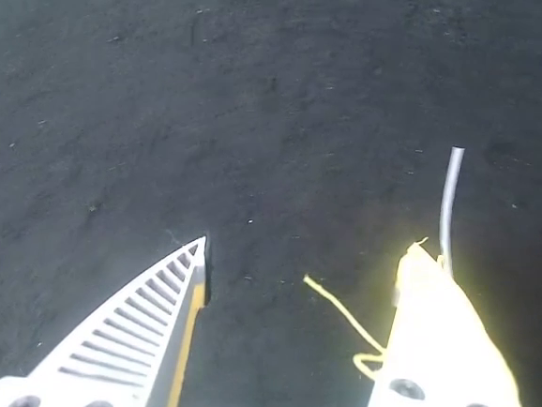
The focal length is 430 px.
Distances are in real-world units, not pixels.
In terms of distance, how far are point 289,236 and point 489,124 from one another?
4.45 inches

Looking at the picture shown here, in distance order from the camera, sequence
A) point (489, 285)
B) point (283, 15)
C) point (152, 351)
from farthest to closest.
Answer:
1. point (283, 15)
2. point (489, 285)
3. point (152, 351)

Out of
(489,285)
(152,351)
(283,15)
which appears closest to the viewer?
(152,351)

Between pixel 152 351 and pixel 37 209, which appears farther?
pixel 37 209

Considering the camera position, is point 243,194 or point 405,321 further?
point 243,194

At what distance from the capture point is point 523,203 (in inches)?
8.11

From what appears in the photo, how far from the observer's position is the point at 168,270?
0.380 ft

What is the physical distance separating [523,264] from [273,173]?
4.80 inches

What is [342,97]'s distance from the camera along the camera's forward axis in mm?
221

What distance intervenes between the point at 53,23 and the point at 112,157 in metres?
0.09

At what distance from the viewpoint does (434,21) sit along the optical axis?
22.6 cm

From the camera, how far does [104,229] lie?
216mm

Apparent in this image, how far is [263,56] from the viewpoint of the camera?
8.94 inches

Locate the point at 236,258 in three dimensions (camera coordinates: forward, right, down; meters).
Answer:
(0.208, -0.017, 0.027)

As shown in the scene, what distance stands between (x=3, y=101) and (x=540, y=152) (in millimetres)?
282

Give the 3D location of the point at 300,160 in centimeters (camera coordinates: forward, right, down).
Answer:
(21.6, 1.5, -2.2)

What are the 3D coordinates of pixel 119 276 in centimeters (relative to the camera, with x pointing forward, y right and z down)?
(21.1, -7.5, 3.6)

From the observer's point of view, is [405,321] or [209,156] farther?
[209,156]

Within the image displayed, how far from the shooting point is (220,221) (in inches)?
8.36

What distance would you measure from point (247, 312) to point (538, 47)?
19.8 cm

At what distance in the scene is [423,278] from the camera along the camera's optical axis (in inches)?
4.54

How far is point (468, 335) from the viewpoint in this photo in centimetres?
9.2

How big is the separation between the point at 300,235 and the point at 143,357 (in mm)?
129
